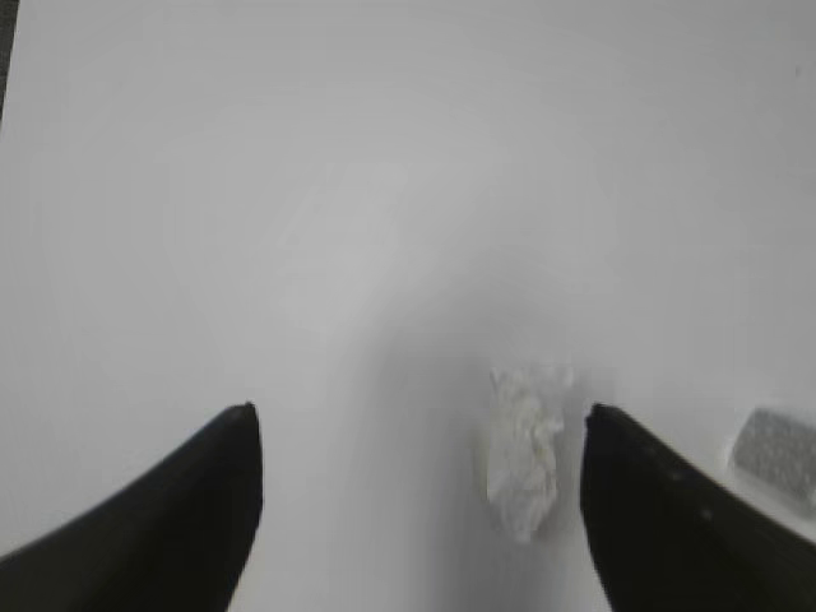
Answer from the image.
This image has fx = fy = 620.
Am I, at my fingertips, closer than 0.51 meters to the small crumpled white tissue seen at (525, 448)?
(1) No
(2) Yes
(2) Yes
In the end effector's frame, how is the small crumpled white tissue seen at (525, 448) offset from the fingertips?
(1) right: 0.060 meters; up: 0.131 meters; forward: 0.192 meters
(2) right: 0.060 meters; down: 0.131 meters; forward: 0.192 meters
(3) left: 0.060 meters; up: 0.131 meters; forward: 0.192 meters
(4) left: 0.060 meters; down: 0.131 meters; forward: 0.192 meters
(2) right: 0.060 meters; down: 0.131 meters; forward: 0.192 meters
